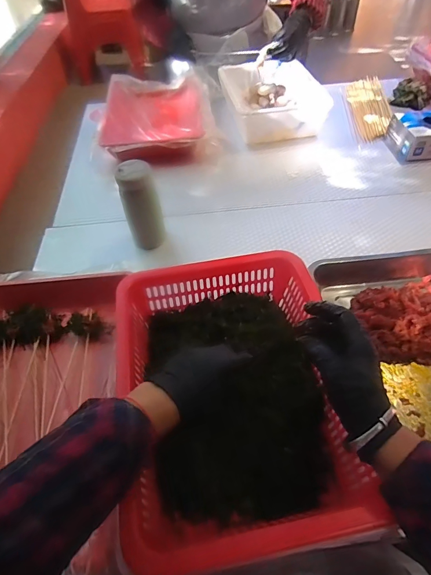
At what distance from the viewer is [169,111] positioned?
101.0 centimetres

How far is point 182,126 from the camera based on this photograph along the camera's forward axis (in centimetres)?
94.4

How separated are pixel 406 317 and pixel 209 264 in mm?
304

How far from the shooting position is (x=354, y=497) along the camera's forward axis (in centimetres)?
41.9

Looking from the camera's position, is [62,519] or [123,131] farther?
[123,131]

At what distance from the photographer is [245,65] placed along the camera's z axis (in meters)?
1.036

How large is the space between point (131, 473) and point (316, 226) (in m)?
0.623

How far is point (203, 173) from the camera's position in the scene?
858 mm

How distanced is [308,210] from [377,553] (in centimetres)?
59.3

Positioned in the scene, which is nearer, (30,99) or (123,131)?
(123,131)

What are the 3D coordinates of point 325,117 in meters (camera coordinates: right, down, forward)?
(0.289, -0.446, 0.946)

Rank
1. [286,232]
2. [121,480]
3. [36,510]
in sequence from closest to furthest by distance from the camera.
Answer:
[36,510]
[121,480]
[286,232]

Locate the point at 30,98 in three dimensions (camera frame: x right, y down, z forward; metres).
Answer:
(-1.013, -1.038, 1.979)

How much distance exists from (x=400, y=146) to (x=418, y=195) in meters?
0.158

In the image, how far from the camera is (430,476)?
292mm

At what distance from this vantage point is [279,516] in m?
0.404

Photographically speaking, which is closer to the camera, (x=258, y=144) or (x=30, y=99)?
(x=258, y=144)

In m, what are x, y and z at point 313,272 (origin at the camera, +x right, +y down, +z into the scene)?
(0.162, -0.025, 0.598)

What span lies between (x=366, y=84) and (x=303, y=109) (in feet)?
1.146

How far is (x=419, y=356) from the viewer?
0.519 meters

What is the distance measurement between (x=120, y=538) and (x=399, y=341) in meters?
0.433

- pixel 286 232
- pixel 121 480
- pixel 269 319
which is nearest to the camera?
pixel 121 480

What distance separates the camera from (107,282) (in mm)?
581
